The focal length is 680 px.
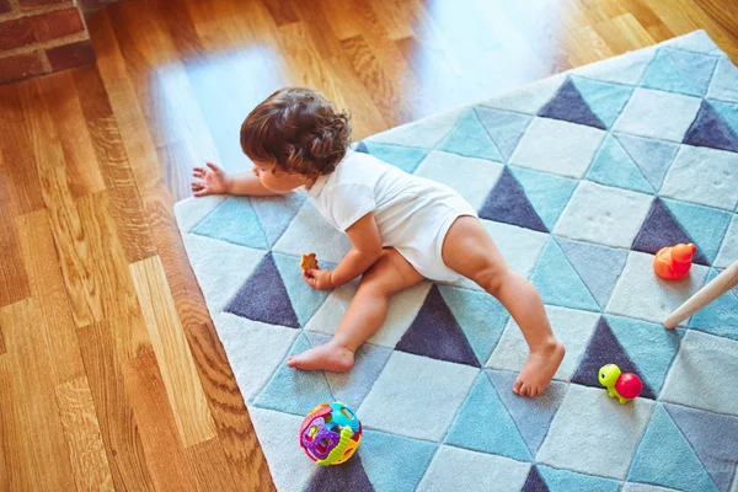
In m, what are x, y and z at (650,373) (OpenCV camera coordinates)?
(0.47, 0.21, 1.13)

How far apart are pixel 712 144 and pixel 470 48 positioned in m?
0.57

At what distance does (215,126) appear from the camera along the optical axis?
1477 mm

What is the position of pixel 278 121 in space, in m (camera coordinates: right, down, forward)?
(-0.14, -0.19, 1.04)

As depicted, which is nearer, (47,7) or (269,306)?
(269,306)

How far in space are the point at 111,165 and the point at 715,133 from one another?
1.25 meters

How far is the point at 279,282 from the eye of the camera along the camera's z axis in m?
1.25

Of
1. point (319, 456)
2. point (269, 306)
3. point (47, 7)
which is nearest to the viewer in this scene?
point (319, 456)

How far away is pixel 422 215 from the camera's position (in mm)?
1167

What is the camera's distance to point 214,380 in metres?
1.16

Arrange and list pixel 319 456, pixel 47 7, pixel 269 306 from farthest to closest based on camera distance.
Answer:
pixel 47 7, pixel 269 306, pixel 319 456

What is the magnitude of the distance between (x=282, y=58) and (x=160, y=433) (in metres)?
0.89

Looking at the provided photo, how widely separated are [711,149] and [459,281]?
2.01ft

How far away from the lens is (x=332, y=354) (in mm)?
1134

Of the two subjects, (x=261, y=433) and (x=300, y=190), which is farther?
(x=300, y=190)

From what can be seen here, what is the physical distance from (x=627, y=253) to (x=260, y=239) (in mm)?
688

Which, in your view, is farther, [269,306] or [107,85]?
[107,85]

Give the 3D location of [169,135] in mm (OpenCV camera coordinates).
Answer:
(-428, -236, 1464)

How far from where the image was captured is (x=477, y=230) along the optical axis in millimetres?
1155

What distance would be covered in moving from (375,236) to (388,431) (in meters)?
0.32

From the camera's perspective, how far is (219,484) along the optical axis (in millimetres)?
1067

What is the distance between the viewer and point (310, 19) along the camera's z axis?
1656 millimetres

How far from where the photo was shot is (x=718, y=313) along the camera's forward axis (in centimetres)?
119
